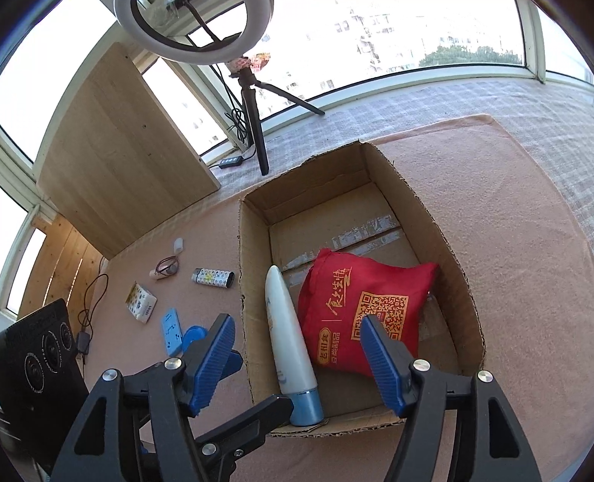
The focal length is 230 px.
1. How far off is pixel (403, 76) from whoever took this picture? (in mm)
Approximately 400 mm.
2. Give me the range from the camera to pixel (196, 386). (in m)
Approximately 0.062 m.
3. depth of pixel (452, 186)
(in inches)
Approximately 9.3 in.
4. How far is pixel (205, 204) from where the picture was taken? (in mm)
Approximately 457 mm.
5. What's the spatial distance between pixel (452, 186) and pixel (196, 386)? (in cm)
Approximately 30.8 cm.
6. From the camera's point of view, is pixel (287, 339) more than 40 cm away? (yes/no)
No.
